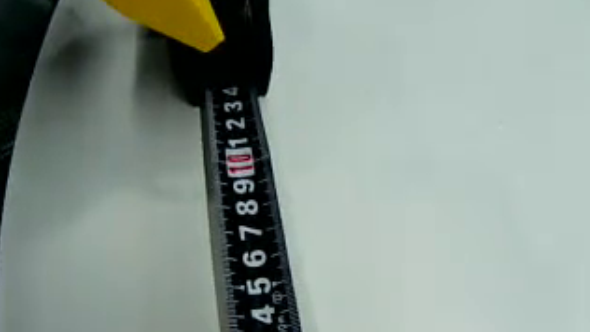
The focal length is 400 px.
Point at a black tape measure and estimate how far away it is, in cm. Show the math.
Pixel: (258, 301)
Endpoints: (216, 270), (287, 259)
Apparent span = √((287 - 216)² + (270 - 259)²) = 72 px
True span ≈ 2.4 cm
Distance from the camera = focal length · true span / apparent span = 400 · 2.4 / 72 = 13.3 cm
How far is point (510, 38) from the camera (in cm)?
19.5
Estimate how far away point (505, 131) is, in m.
0.166
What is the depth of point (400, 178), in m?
0.158
